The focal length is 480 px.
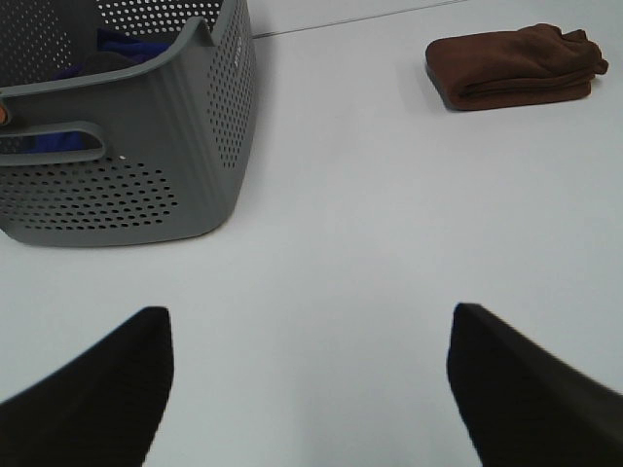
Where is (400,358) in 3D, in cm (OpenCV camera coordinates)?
(7.0, 11.2, 36.9)

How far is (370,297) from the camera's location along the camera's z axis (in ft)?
1.331

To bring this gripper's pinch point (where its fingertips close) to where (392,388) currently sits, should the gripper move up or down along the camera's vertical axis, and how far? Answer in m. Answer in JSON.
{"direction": "down", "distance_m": 0.098}

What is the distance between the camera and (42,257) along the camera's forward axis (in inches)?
18.38

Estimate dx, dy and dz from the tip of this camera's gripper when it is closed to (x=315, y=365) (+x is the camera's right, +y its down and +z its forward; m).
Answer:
(0.005, 0.086, 0.250)

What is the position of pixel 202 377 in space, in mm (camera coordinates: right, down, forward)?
(-82, 128, 373)

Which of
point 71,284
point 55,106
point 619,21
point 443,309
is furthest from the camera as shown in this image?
point 619,21

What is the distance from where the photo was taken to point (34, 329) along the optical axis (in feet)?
1.365

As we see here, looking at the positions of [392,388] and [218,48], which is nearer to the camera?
[392,388]

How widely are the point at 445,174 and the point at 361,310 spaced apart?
0.585 ft

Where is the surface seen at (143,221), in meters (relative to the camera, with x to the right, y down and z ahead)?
(-0.148, 0.008, 0.430)

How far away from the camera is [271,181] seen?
50.6cm

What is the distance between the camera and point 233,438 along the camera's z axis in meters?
0.343

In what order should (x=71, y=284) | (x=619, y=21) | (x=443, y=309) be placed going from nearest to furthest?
1. (x=443, y=309)
2. (x=71, y=284)
3. (x=619, y=21)

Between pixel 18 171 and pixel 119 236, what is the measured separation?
102 mm

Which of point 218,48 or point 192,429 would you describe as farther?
point 218,48

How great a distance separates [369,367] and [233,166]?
0.227m

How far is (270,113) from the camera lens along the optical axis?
580 mm

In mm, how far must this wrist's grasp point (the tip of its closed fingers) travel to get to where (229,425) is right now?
265

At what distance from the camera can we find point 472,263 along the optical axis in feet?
1.372

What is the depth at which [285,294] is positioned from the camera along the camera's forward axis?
0.414 metres

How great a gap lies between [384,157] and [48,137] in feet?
1.028

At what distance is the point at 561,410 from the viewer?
0.242 feet

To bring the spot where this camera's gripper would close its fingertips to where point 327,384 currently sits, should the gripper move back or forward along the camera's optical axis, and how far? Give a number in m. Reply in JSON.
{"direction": "forward", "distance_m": 0.240}

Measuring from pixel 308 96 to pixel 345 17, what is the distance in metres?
0.190

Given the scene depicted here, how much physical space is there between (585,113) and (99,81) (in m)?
0.488

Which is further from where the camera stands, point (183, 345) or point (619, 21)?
point (619, 21)
